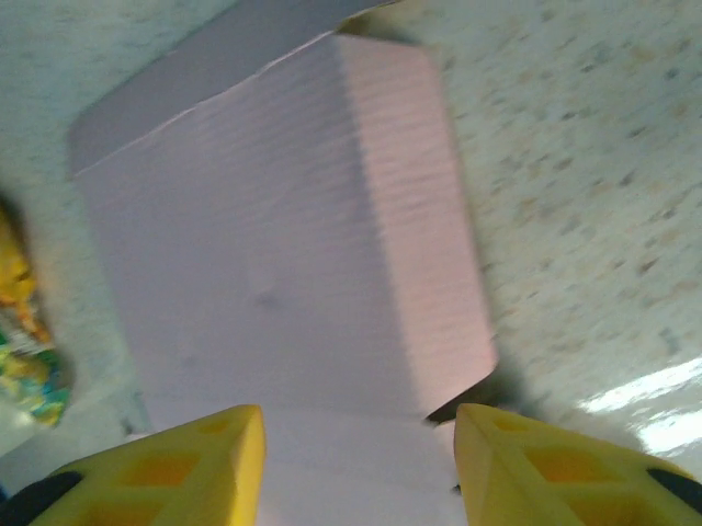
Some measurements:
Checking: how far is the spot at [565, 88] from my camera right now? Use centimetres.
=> 11.8 centimetres.
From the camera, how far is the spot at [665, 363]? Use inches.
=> 5.0 inches.
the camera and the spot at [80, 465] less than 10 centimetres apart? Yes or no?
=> Yes.
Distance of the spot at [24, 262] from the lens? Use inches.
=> 12.8 inches.
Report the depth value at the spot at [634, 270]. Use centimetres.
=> 12.4 centimetres.
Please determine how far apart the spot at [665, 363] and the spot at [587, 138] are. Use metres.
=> 0.072 metres.
